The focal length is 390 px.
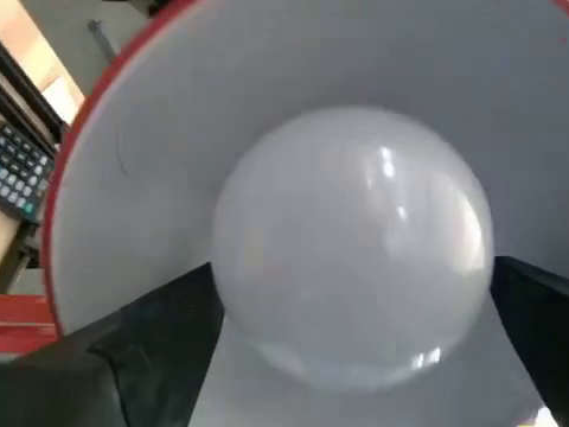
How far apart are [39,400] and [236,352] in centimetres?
6.2

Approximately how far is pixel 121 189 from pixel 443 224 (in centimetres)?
6.4

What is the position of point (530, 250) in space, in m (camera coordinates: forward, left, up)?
(0.097, -0.066, -0.010)

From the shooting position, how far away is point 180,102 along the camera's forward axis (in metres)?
0.07

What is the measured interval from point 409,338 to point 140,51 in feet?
0.23

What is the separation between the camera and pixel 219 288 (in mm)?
84

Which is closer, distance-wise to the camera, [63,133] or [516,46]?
[516,46]

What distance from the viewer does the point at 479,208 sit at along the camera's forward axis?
0.08 meters

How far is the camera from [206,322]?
0.335 ft

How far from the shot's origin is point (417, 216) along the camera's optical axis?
73 mm

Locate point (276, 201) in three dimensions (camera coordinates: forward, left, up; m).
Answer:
(0.077, 0.001, 0.002)

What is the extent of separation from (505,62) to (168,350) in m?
0.09

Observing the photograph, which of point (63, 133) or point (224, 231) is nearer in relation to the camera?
point (224, 231)

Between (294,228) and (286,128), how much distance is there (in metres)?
0.02

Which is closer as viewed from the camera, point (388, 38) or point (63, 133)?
point (388, 38)

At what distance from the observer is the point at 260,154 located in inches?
3.16

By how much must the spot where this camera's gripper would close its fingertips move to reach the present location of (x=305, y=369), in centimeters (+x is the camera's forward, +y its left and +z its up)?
(-2.9, 1.6, -1.4)

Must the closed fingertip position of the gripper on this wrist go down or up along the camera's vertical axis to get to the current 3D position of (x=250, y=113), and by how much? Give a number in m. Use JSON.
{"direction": "up", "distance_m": 0.039}

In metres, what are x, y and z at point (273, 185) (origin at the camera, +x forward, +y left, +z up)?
(0.077, 0.002, 0.006)

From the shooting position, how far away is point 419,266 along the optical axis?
7.3cm

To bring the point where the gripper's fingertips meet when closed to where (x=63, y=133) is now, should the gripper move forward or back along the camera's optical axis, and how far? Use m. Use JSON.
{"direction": "forward", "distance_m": 0.619}

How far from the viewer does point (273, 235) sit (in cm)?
7.7

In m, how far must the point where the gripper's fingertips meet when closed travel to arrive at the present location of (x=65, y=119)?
0.79

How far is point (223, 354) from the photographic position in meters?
0.11

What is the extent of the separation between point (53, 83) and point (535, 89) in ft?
2.72
